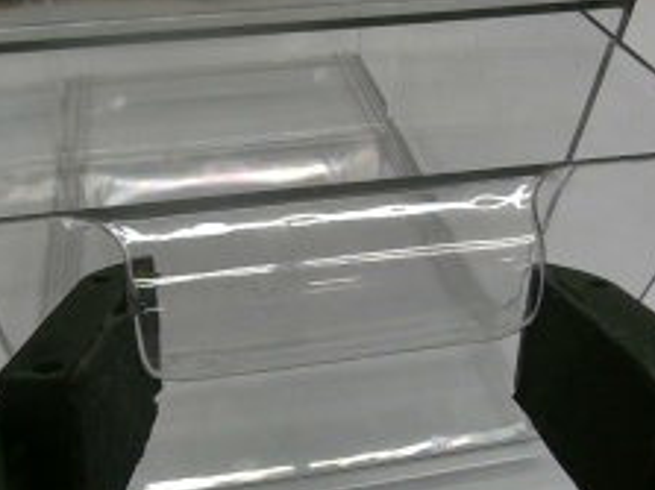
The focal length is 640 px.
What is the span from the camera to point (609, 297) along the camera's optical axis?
90 mm

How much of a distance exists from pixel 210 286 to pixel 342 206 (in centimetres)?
2.0

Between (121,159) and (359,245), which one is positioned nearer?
(359,245)

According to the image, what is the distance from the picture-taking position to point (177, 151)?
0.265m

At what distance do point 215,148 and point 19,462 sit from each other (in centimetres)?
21.2

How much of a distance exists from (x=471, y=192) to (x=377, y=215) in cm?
1.3

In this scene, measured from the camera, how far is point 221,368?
84 millimetres

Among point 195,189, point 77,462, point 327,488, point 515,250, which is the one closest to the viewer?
point 77,462

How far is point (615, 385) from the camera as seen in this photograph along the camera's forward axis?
0.260 feet

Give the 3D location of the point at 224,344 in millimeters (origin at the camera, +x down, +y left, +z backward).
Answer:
(13, 14, -83)

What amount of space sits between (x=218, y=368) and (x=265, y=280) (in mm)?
14

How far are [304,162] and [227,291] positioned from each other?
0.187 meters

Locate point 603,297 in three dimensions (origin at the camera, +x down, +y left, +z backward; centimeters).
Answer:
(0.7, -3.7, -9.0)

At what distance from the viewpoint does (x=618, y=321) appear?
0.084m

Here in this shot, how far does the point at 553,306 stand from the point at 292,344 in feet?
0.124

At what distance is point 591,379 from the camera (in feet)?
0.276

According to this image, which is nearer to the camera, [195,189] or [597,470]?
[597,470]

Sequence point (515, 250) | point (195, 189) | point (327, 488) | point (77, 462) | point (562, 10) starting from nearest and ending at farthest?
point (77, 462) < point (515, 250) < point (562, 10) < point (327, 488) < point (195, 189)

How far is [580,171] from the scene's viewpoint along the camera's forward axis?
0.089 metres

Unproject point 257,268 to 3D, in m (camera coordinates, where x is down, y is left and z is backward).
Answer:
(0.003, 0.009, -0.081)

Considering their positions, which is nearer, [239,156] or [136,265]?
[136,265]

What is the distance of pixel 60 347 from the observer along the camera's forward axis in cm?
7.2

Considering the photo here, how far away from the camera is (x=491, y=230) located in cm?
8.7
